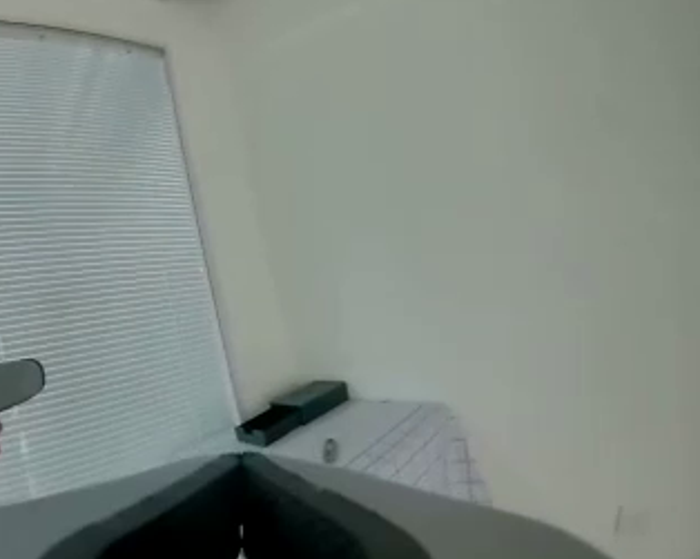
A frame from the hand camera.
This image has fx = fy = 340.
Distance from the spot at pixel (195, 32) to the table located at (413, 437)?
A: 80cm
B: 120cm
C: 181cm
C
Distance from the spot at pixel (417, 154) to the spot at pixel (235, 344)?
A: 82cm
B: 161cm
A
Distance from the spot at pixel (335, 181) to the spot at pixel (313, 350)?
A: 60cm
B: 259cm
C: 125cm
A
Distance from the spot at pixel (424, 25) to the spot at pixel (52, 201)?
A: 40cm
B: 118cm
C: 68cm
B
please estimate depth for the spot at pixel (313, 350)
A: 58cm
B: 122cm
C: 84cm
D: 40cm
B
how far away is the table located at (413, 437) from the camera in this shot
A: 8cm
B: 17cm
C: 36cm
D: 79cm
D
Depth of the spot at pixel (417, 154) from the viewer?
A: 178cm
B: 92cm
B
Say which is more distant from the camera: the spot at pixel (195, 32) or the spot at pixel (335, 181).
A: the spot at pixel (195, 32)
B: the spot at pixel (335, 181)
A
